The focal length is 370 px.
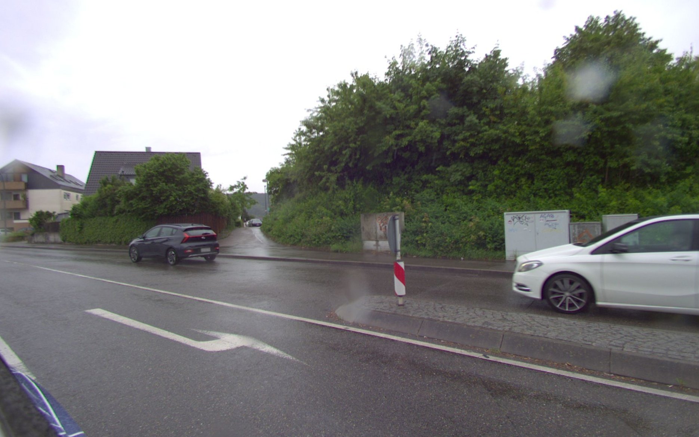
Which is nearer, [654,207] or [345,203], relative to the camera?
[654,207]

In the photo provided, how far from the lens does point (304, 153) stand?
2093cm

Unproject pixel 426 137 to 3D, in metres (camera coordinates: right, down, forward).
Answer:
(3.21, -3.28, 15.62)

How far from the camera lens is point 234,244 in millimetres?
13469

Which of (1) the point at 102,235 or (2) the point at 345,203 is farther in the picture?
(1) the point at 102,235

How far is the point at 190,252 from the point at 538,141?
13275 mm

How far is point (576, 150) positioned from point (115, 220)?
25471 millimetres

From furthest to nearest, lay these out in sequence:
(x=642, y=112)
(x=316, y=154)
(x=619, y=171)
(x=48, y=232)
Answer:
(x=48, y=232) > (x=316, y=154) > (x=619, y=171) > (x=642, y=112)

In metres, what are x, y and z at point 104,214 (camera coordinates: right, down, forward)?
(-16.31, -0.25, 24.52)

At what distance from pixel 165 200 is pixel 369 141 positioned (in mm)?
13218

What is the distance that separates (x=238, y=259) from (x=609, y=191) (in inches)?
544

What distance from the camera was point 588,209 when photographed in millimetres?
13195

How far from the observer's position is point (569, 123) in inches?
536

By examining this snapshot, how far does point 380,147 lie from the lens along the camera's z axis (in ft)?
54.3

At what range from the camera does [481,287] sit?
42.3 feet

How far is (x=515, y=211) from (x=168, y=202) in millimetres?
18403

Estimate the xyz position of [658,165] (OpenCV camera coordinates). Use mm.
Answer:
(11396, -1920, 14011)

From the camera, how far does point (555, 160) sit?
14.4 m

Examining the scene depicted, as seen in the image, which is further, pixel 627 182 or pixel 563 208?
pixel 627 182

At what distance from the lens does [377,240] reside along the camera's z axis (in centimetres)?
1542

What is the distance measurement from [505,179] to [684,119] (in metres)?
5.82

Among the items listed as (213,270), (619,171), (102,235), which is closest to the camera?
(213,270)

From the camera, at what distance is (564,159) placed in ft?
46.9
